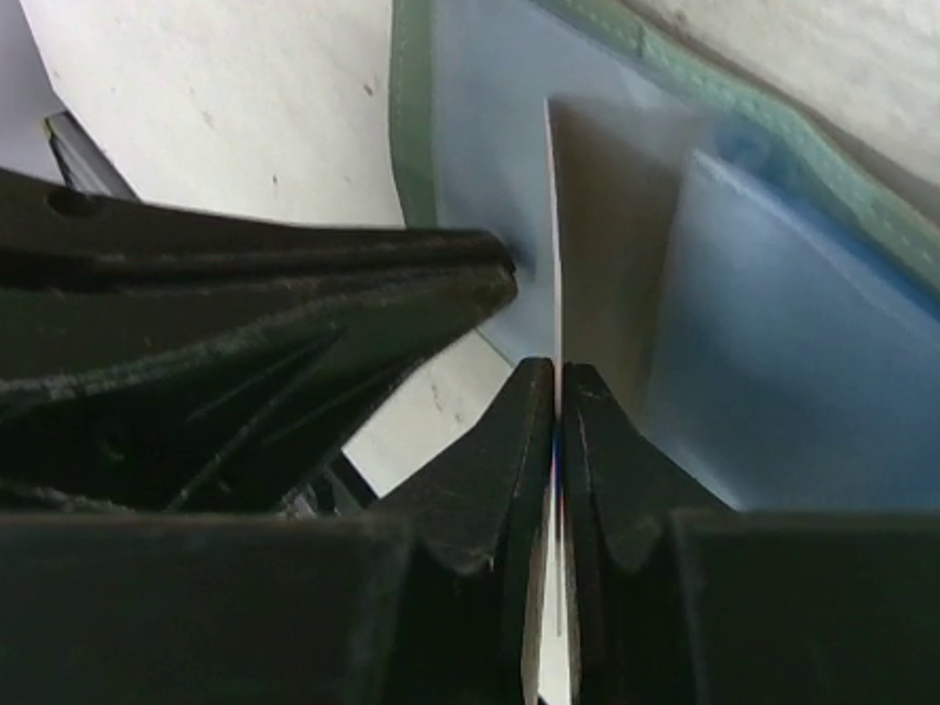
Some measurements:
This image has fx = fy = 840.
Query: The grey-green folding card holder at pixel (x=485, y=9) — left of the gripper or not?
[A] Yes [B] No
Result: A
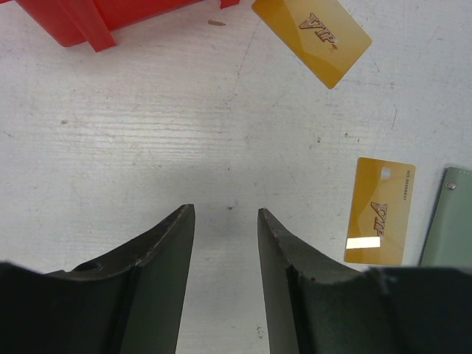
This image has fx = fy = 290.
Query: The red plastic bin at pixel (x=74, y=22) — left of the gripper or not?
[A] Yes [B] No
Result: A
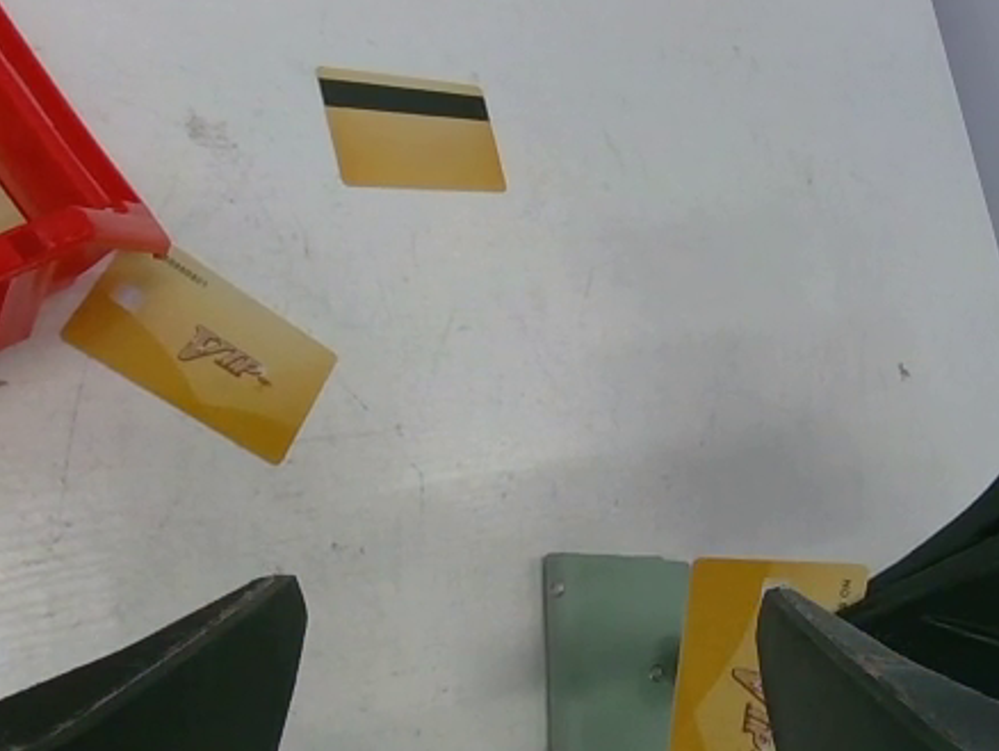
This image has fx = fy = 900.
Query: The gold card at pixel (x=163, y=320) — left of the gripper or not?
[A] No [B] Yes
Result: B
